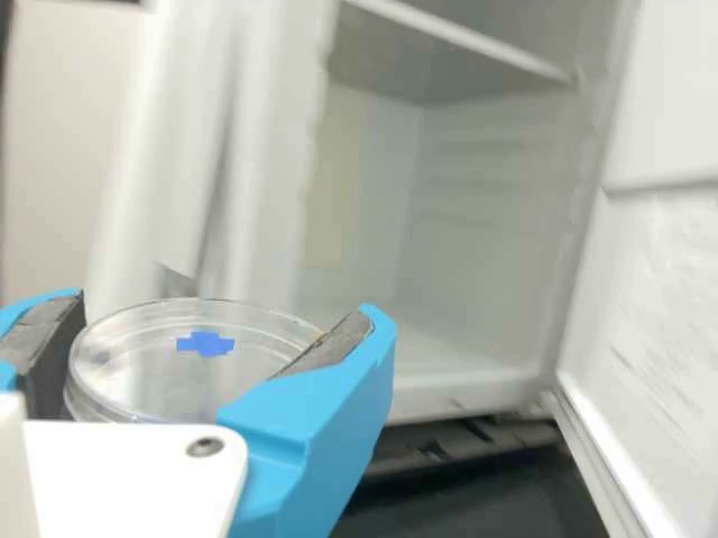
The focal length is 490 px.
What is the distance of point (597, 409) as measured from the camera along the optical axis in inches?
14.19

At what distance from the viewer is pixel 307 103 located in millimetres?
338

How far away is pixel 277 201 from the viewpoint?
33.7 centimetres

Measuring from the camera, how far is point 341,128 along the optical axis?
2.017 feet

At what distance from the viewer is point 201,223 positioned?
1.158 feet

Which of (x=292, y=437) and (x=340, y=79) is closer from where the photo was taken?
(x=292, y=437)

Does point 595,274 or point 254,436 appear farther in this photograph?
point 595,274

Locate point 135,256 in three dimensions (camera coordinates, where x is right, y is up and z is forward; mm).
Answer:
(-158, 9, 340)

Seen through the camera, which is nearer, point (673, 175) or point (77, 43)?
point (673, 175)

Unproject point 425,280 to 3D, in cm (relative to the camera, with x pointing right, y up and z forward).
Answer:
(8.3, -1.6, 64.8)

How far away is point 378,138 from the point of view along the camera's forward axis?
2.103 feet

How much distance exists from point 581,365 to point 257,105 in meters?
0.326

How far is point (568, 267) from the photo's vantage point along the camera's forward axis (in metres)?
0.462

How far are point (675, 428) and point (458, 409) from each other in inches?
7.76

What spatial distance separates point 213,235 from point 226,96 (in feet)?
0.323

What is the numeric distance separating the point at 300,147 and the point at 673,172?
241 millimetres

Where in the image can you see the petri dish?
(181, 376)

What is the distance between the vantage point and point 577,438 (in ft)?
1.258
